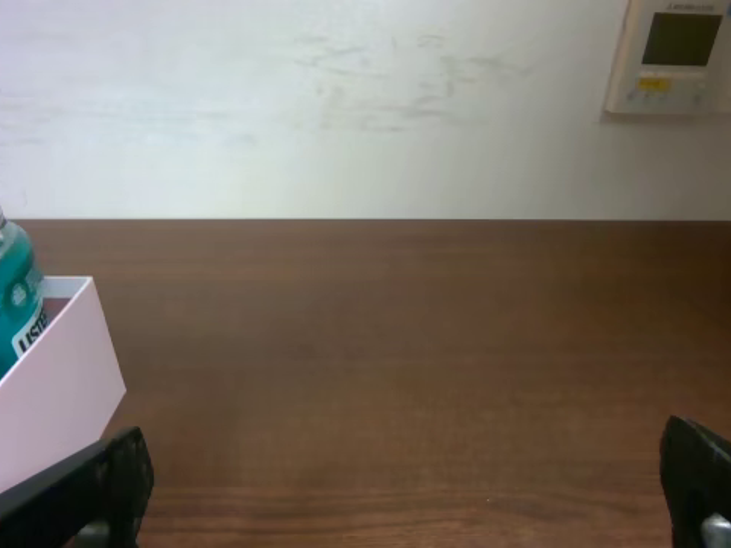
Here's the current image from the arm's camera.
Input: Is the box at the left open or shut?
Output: Open at the top
Input: Between the wall controller @ <696, 54> and the point @ <34, 402>, what's the distance? Reply in plain English.
Output: Roughly 26.8 in in a straight line.
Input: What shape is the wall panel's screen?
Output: Roughly rectangular
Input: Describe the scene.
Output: A dark brown wood-grain surface fills most of the view, with a scuffed white wall beyond it. At the left, a pale pink box holds a teal bottle, and a white control panel is mounted on the wall at the upper right. Two black gripper tips show at the lower corners.
